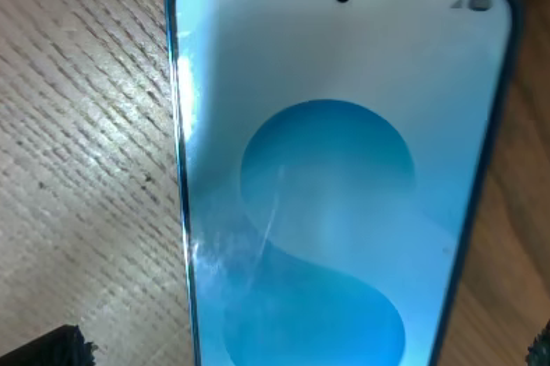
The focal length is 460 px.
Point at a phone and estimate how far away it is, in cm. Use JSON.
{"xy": [344, 62], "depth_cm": 10.1}
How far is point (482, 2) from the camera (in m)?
0.094
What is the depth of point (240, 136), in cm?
10.9
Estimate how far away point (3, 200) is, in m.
0.128
